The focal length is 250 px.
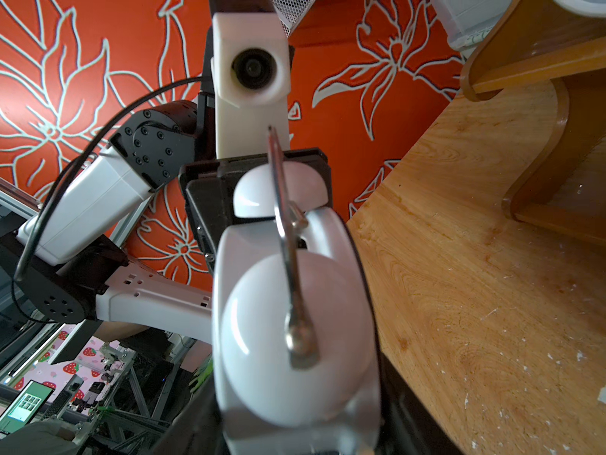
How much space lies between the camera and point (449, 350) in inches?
11.17

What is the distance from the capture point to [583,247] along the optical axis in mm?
239

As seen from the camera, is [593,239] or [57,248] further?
[57,248]

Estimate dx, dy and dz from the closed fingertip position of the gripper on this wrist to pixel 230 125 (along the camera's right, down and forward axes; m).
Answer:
(-0.047, -0.109, 0.063)

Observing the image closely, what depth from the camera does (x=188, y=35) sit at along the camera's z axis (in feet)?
1.679

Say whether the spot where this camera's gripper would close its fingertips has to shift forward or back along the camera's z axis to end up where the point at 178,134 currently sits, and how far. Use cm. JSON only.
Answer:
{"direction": "forward", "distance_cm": 14.0}

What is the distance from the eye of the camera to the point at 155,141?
0.800 ft

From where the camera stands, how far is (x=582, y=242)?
0.242 meters

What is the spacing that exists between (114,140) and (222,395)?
0.282m

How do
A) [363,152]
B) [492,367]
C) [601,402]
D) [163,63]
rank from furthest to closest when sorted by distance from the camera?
[363,152]
[163,63]
[492,367]
[601,402]

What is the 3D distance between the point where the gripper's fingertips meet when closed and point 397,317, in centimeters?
30.6

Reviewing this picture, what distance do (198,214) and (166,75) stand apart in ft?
1.761

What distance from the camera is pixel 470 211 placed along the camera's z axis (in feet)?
1.200

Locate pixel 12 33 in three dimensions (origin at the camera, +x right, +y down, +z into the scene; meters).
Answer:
(-0.559, -0.347, 0.480)

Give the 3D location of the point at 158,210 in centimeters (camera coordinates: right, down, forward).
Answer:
(-36.4, -4.1, 64.0)

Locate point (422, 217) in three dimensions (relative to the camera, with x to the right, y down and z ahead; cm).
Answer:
(20.6, -1.7, 43.9)

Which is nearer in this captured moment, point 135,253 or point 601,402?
point 601,402

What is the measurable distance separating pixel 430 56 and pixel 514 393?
63.2cm

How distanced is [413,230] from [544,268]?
19.2cm

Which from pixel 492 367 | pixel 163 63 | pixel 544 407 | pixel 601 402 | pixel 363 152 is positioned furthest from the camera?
pixel 363 152

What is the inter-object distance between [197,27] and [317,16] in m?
0.249

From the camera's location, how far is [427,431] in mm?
61

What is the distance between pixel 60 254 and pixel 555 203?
56.2cm

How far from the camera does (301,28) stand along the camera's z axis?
53.9 cm

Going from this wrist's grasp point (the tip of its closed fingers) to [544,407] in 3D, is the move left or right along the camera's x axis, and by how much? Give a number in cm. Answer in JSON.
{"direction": "right", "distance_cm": 19.0}

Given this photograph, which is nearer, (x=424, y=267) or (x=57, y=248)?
(x=57, y=248)

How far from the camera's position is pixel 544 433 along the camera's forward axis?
7.73 inches
